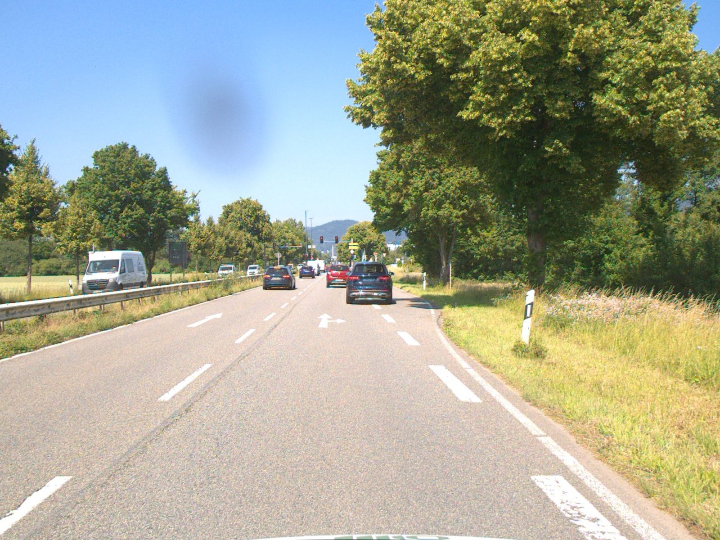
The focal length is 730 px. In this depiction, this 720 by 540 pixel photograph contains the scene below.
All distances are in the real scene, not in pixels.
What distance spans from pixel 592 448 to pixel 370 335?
33.8 feet

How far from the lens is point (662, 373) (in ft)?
31.9

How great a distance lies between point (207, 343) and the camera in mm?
14315

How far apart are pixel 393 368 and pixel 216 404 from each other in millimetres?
3482

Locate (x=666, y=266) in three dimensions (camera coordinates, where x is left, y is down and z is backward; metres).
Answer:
(-13.04, -0.16, -31.10)

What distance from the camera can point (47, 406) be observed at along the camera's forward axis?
7.89 m

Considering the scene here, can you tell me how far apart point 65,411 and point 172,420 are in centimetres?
139

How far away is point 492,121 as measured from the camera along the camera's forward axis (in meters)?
21.2

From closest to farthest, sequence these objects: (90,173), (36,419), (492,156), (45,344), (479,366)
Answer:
(36,419) < (479,366) < (45,344) < (492,156) < (90,173)

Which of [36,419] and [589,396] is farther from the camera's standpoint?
[589,396]

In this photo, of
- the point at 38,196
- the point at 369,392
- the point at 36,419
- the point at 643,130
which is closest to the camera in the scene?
the point at 36,419

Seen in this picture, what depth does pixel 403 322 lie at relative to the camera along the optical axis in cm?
1997

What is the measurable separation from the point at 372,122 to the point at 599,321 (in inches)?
627

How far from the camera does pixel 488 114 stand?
2149cm

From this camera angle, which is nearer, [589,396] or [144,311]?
[589,396]

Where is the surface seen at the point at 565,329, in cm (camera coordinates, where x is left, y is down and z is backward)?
(-432, 120, -1530)

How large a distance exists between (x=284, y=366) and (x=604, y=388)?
4598 millimetres

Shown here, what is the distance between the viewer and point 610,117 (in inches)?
827

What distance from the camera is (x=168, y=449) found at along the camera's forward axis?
5963 millimetres

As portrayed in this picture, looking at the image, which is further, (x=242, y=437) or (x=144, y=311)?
(x=144, y=311)

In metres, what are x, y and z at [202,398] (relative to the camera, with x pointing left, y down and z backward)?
(1.83, 1.42, -8.42)

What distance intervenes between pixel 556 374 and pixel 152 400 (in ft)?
17.6

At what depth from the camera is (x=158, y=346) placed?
45.3ft
